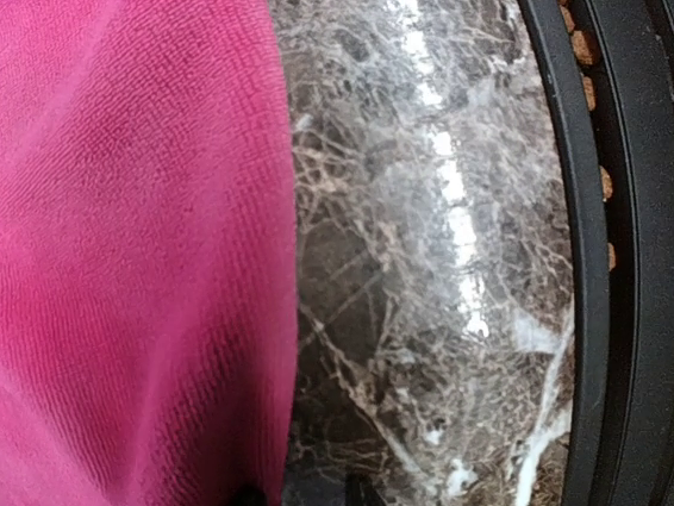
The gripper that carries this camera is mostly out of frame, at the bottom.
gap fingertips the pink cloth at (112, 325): 63 millimeters
